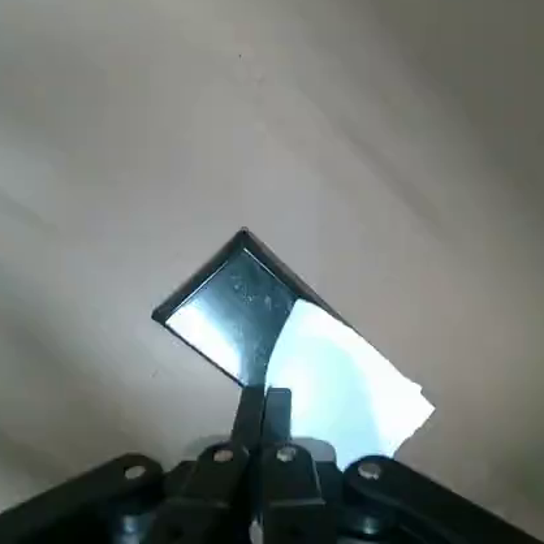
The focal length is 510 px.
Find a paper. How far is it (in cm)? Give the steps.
Pixel: (354, 404)
Endpoints: (276, 342), (399, 447)
Size in the image = sqrt((399 - 276)^2 + (447 - 342)^2) = 162 px
Real size: about 5.5 cm
Distance = focal length * real size / size in the image = 510 * 5.5 / 162 = 17.3 cm
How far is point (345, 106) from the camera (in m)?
0.466
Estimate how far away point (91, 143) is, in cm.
45.3
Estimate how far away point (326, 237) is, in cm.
51.2
